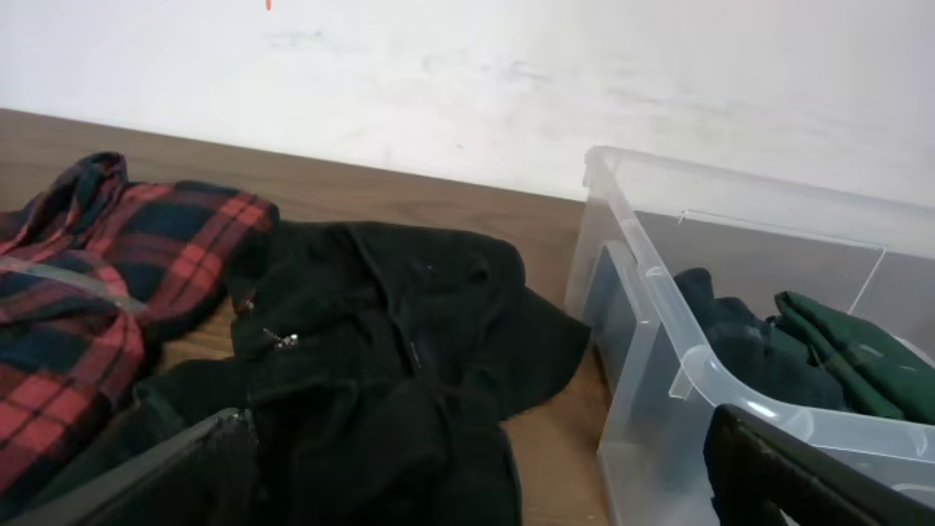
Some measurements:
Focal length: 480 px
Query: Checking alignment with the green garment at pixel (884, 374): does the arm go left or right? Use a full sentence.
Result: In the photo, the green garment at pixel (884, 374) is found to the right of the gripper.
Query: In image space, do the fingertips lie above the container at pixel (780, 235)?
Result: No.
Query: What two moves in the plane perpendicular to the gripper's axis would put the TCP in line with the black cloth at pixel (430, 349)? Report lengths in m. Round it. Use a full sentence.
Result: To line the gripper up with the black cloth at pixel (430, 349) in its own frame, it should move 0.02 meters left and 0.08 meters down.
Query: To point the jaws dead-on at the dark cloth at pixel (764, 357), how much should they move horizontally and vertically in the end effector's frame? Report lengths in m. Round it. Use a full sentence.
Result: In the gripper's own frame, pointing the fingers straight at the dark cloth at pixel (764, 357) calls for a shift of 0.19 meters right and 0.11 meters down.
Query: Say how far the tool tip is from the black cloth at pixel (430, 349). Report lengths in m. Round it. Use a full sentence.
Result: Measured at the fingertips, my distance to the black cloth at pixel (430, 349) is 0.16 meters.
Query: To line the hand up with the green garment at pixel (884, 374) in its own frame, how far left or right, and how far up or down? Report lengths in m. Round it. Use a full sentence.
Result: The sideways and vertical offset from the gripper's axis to the green garment at pixel (884, 374) is 0.26 meters right and 0.12 meters down.
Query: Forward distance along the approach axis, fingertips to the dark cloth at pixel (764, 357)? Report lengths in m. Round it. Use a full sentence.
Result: Counting only the direction the gripper points, the dark cloth at pixel (764, 357) is ahead of the jaw tips by 0.17 meters.
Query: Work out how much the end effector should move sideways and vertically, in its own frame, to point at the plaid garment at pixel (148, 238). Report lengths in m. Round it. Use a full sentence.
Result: Aligning the claw with the plaid garment at pixel (148, 238) in the tool frame takes 0.22 meters left and 0.05 meters down.
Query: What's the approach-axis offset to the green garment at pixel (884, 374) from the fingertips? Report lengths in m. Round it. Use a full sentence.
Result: The gripper's remaining advance to be level with the green garment at pixel (884, 374) is 0.17 meters.
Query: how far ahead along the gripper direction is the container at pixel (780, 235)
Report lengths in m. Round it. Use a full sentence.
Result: The remaining forward travel before the fingers are even with the container at pixel (780, 235) is 0.31 meters.
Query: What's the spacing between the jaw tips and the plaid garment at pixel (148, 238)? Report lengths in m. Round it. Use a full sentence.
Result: The plaid garment at pixel (148, 238) is located 0.32 meters from the end effector's fingertips.
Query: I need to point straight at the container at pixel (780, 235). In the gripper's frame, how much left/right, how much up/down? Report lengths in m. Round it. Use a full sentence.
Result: Aligning the claw with the container at pixel (780, 235) in the gripper's own frame takes 0.27 meters right and 0.08 meters down.
